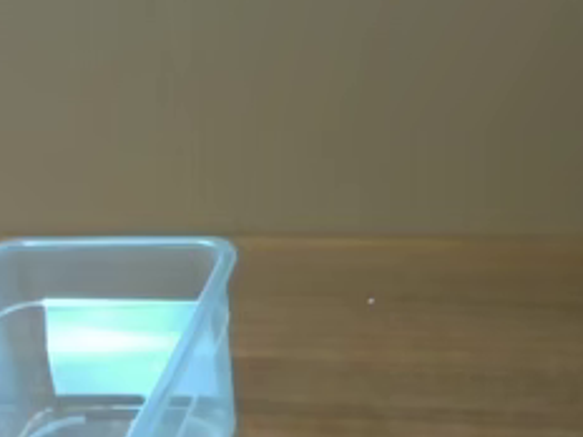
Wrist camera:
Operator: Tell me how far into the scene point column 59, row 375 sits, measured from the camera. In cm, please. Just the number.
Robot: 43.8
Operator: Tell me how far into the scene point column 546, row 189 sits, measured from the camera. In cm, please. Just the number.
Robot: 58.7
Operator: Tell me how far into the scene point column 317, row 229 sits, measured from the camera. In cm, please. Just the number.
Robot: 63.9
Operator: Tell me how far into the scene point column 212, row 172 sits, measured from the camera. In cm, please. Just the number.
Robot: 63.7
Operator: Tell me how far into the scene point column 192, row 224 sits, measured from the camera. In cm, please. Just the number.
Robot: 66.0
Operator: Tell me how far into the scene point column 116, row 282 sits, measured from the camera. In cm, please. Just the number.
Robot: 41.5
